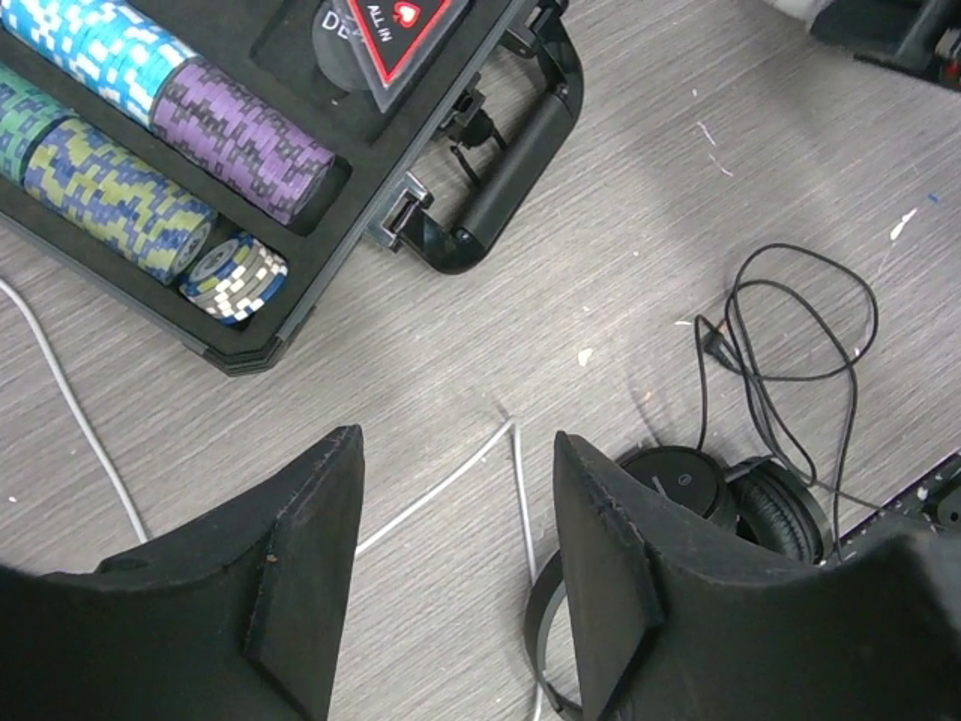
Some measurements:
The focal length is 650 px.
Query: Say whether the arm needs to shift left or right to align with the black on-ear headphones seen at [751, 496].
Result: Right for the black on-ear headphones seen at [751, 496].
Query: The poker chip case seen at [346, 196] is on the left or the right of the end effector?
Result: I'd say left.
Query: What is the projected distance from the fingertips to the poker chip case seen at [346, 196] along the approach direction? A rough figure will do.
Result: 17 cm.
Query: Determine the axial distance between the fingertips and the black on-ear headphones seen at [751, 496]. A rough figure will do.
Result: It's 8 cm.
